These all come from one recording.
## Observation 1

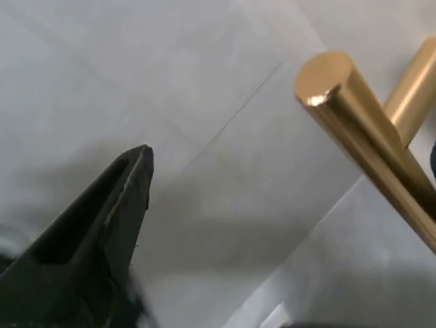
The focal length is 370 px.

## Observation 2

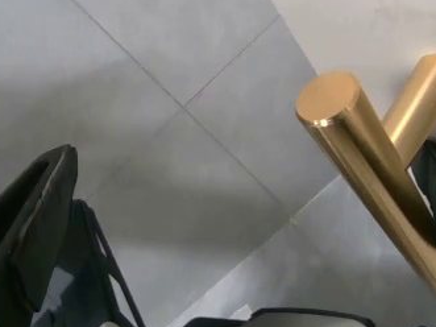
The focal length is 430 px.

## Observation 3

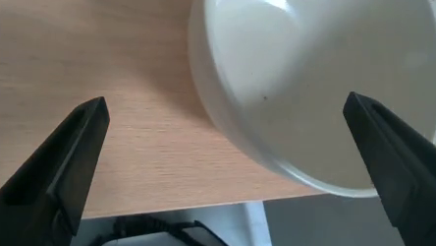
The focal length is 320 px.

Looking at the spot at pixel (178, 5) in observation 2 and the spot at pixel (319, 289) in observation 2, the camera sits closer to the spot at pixel (178, 5) in observation 2.
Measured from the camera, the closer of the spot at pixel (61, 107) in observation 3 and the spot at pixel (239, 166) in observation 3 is the spot at pixel (61, 107) in observation 3.
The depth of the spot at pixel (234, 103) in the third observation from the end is 65 centimetres.
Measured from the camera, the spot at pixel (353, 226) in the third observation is 73 centimetres away.
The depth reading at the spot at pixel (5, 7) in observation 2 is 55 centimetres.
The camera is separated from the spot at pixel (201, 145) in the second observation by 74 centimetres.
